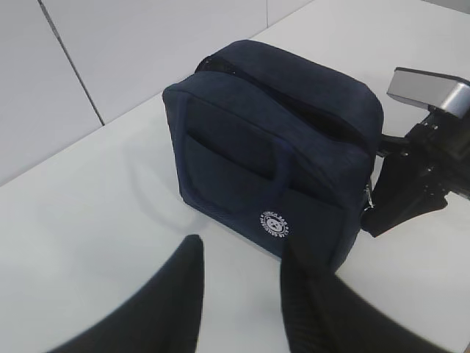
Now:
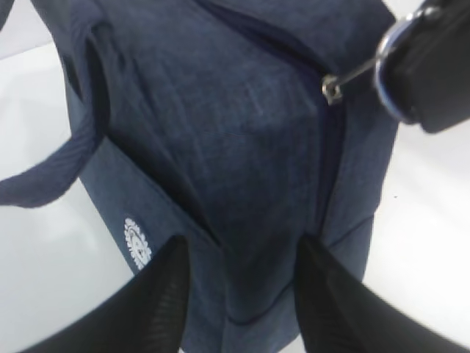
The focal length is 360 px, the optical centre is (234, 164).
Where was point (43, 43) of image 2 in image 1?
[135, 109]
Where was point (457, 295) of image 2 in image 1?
[451, 243]
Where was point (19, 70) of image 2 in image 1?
[125, 131]
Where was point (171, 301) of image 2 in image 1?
on the gripper
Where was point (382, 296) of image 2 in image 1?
[401, 249]
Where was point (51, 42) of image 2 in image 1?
[140, 107]
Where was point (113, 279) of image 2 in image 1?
[225, 257]
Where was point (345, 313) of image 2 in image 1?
on the gripper
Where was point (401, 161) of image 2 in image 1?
hidden
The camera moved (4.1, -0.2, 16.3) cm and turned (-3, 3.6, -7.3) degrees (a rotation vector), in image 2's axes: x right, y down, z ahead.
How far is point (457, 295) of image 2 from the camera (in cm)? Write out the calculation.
In image 1: (451, 243)
Lens distortion: small
With the camera's turn undone = (451, 243) rotated by (3, -3.6, 7.3) degrees = (409, 245)
Shift in y = 245 - 295 = -50 px
Pixels from centre = 245 - 164 = 81 px
Depth = (focal length * move down - pixels from centre * move ahead) / shift = (360 * (-0.2) - 81 * 16.3) / (-50) = (-72 - 1320.3) / (-50) = -1392.3 / (-50) = 27.8 cm
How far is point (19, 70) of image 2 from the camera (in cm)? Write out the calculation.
In image 1: (125, 131)
Lens distortion: small
With the camera's turn undone = (125, 131) rotated by (3, -3.6, 7.3) degrees = (105, 96)
Shift in x = 105 - 19 = 86 px
Pixels from centre = 105 - 234 = -129 px
Depth = (focal length * move right - pixels from centre * move ahead) / shift = (360 * 4.1 - (-129) * 16.3) / 86 = (1476 - (-2102.7)) / 86 = 3578.7 / 86 = 41.6 cm
